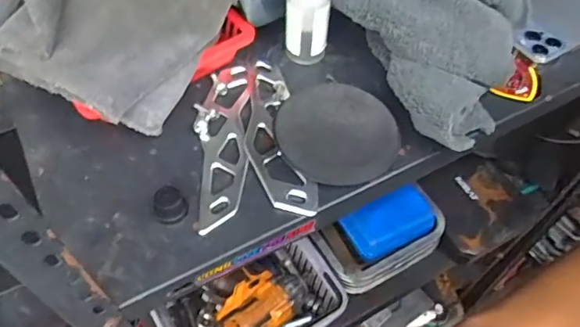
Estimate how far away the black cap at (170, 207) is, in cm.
37.6
